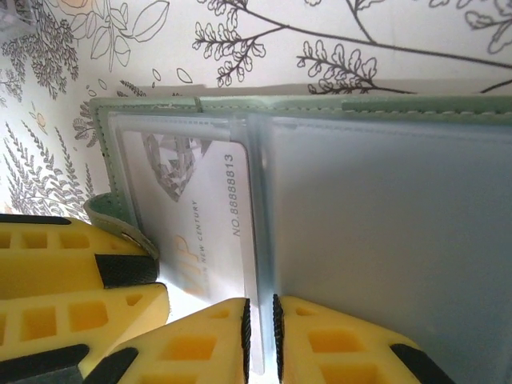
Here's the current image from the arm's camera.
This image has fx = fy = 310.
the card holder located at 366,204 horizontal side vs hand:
right
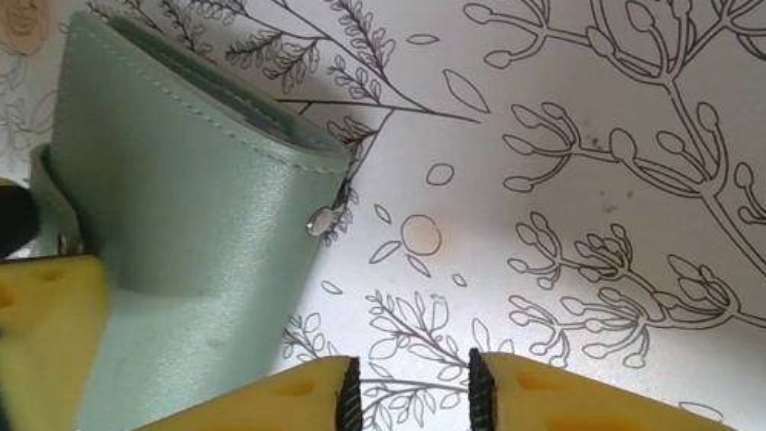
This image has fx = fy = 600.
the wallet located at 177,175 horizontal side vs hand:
left
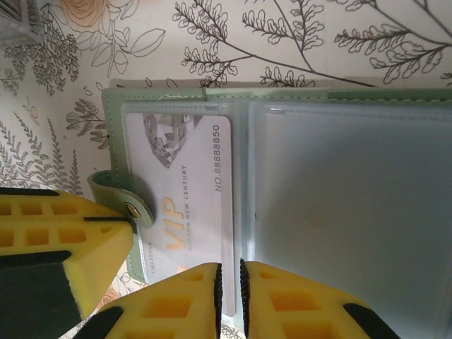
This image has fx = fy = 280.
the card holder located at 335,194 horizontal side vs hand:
right
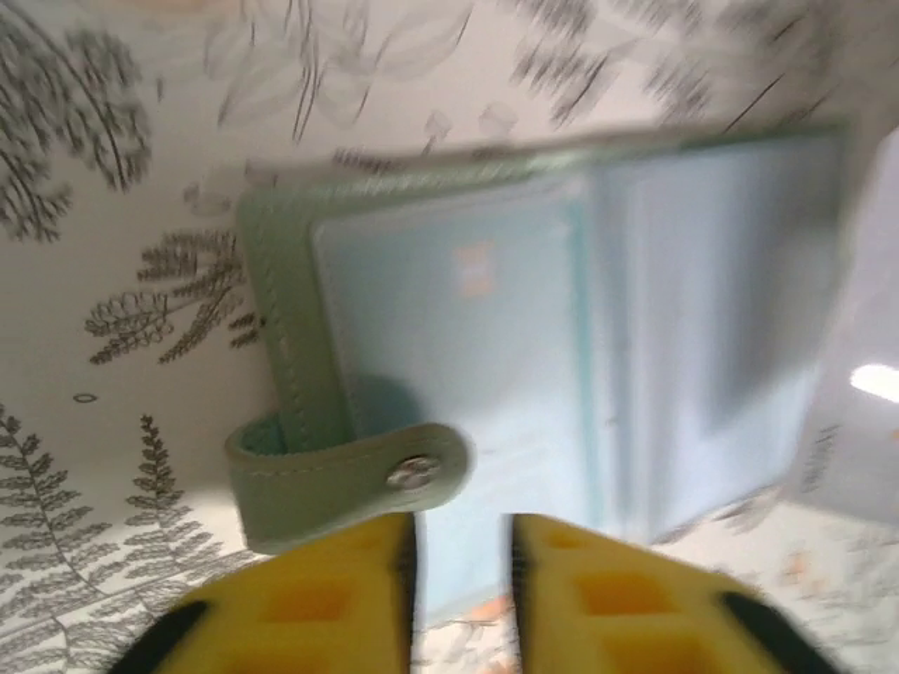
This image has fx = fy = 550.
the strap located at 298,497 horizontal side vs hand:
left
